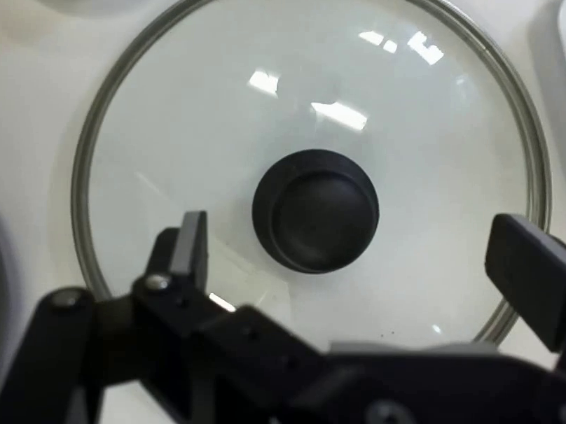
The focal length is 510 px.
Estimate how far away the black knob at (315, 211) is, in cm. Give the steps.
Real span ≈ 6.0 cm
Opposite edges: (252, 211), (378, 211)
Span in the image = 378 - 252 = 126 px
Distance from the camera = focal length × real span / span in the image = 510 × 6.0 / 126 = 24.3 cm
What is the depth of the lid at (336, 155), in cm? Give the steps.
Real span ≈ 25.6 cm
Opposite edges: (96, 98), (549, 206)
Span in the image = √((549 - 96)² + (206 - 98)²) = 466 px
Distance from the camera = focal length × real span / span in the image = 510 × 25.6 / 466 = 28.0 cm
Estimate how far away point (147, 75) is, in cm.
27.9
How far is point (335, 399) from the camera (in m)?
0.07
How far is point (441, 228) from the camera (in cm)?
28.6
